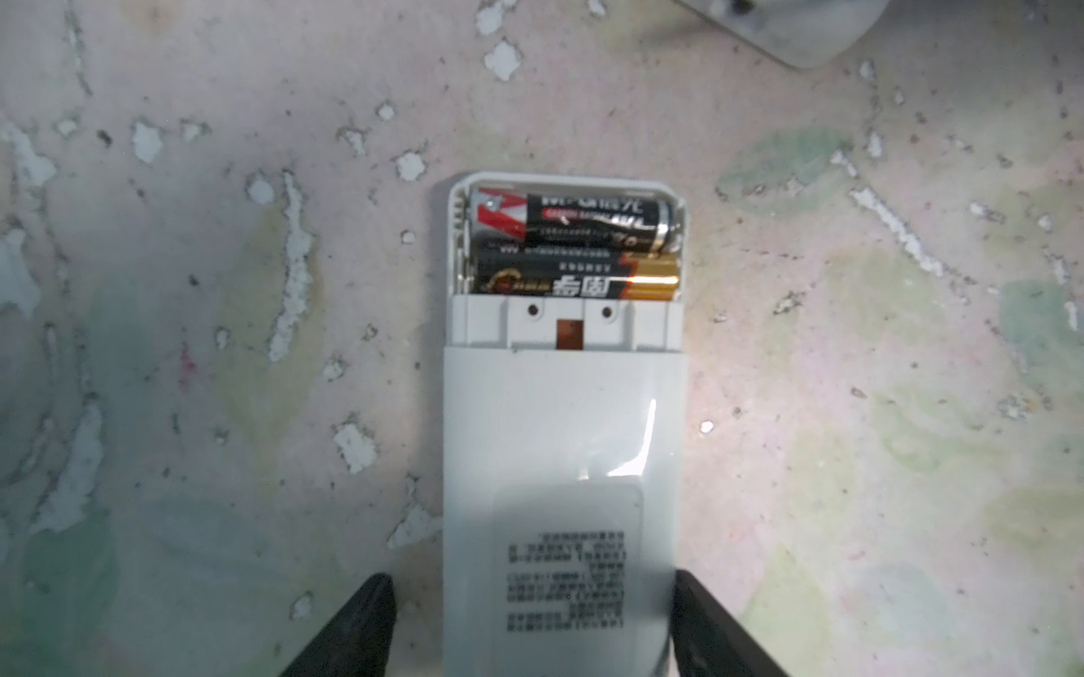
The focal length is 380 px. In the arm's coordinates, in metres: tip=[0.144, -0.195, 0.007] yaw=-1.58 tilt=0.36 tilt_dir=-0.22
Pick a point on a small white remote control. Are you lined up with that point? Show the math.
Small white remote control: at (563, 446)
Where the gripper would land: (524, 590)
Gap right in the picture ≈ 0.008 m
Gap up in the picture ≈ 0.037 m
Picture right, in the arm's axes = (cos(yaw), sin(yaw)) = (cos(-1.58), sin(-1.58)) = (-0.009, -1.000)
Picture up, in the arm's axes = (-sin(yaw), cos(yaw)) = (1.000, -0.009)
Move = gap right × picture right + gap up × picture up = 0.008 × (-0.009, -1.000) + 0.037 × (1.000, -0.009) = (0.037, -0.008) m
Target = tip + move = (0.144, -0.195) + (0.037, -0.008) = (0.181, -0.203) m
Length of the move = √(0.037² + (-0.008)²) = 0.038 m
Lined up (within 0.02 m)? 0.038 ≥ 0.02, so no
